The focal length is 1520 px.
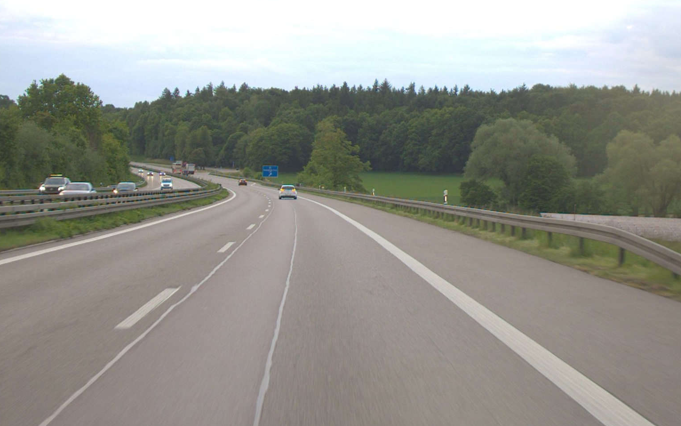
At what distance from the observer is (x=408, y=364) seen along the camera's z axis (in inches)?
503

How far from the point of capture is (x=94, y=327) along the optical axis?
15810 mm

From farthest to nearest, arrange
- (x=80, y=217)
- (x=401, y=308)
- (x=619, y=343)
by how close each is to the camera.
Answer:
(x=80, y=217), (x=401, y=308), (x=619, y=343)

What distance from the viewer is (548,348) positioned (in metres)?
14.0

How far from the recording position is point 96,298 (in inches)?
763

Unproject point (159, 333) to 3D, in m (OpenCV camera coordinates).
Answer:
(-1.81, 1.19, 15.21)

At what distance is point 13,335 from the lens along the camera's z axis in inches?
587

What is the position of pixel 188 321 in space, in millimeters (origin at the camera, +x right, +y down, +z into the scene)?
(-1650, 1175, 16547)

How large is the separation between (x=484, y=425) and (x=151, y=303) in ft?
31.6

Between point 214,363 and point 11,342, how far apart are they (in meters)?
2.57

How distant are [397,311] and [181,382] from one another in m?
6.76

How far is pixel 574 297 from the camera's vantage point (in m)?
20.3

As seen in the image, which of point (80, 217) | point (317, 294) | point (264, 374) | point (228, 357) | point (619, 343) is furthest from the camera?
point (80, 217)

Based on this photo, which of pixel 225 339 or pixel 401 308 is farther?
pixel 401 308

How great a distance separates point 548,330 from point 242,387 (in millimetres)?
5258

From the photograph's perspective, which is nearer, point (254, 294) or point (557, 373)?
point (557, 373)

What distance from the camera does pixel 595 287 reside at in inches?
879

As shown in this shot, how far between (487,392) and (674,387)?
4.75ft

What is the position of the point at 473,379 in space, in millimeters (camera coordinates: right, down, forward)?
(1030, 1284, 11811)

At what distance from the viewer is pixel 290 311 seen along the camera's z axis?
59.3ft

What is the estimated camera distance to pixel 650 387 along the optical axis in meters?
11.4

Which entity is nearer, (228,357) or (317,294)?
(228,357)

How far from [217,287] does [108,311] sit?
4064 millimetres
